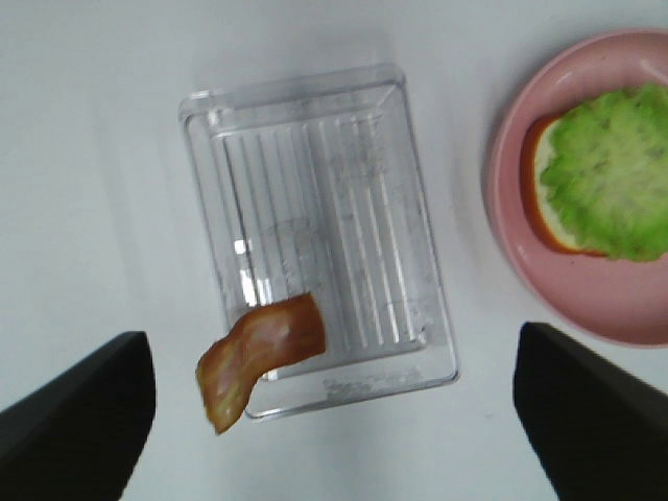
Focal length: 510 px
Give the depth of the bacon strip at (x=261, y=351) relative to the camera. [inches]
approximately 13.2 inches
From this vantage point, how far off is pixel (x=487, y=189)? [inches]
approximately 13.6 inches
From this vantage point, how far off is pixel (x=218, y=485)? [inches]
approximately 13.7 inches
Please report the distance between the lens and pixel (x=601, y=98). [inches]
approximately 13.0 inches
